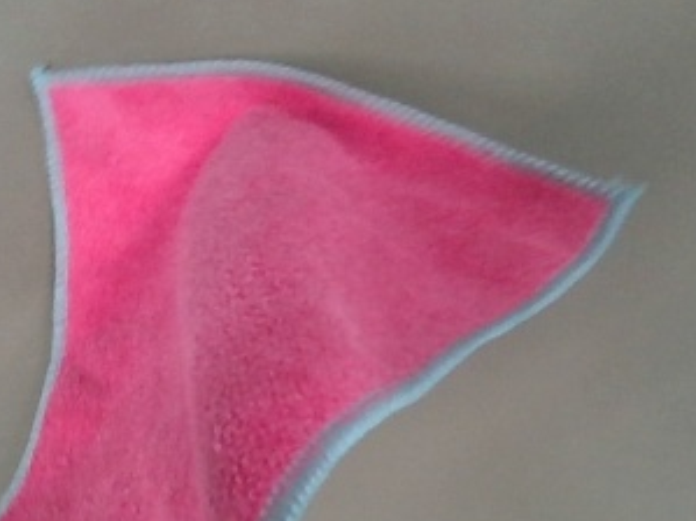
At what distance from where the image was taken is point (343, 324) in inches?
8.17

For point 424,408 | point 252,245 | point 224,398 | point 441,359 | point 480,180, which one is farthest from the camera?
point 424,408

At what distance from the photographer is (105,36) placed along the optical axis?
0.358 meters

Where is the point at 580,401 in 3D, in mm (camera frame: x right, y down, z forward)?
(116, 71, 452)

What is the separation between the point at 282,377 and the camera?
0.188 meters

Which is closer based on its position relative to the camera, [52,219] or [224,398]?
[224,398]

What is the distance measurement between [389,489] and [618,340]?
134 mm

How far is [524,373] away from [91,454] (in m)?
0.208

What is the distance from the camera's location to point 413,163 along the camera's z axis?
0.394m

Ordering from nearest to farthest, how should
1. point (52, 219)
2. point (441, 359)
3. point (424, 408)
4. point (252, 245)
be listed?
point (252, 245) → point (441, 359) → point (52, 219) → point (424, 408)

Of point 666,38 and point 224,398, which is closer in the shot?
point 224,398

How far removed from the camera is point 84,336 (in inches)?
15.01

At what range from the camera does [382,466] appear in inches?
17.16

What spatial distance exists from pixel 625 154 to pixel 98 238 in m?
0.239

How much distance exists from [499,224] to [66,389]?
20.3 cm

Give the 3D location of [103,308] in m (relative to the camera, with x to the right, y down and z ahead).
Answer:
(-0.104, 0.021, 0.380)

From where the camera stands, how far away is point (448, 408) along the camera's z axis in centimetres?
43.6

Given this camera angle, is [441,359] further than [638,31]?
No

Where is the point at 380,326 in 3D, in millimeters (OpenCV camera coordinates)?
(9, 19, 257)

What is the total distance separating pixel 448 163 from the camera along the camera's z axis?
39.9 cm

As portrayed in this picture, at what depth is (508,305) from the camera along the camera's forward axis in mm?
399

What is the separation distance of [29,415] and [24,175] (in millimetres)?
106

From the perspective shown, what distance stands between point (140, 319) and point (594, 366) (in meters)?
0.223
